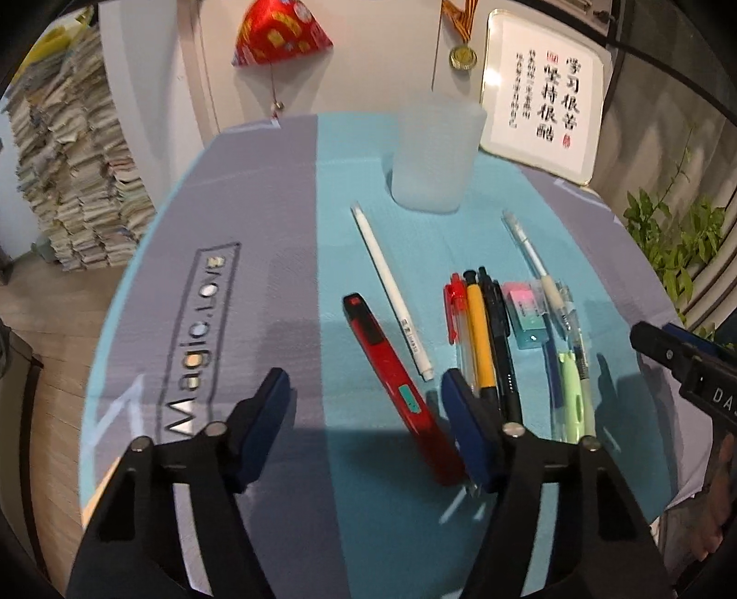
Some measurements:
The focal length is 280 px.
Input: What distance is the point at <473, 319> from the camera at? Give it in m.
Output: ~0.162 metres
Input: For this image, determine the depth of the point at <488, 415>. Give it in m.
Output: ~0.082 metres
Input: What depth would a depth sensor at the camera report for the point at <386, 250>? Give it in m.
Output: ~0.203 metres
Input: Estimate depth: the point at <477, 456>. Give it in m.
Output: ~0.073 metres
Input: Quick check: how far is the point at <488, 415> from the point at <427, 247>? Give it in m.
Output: ~0.148 metres
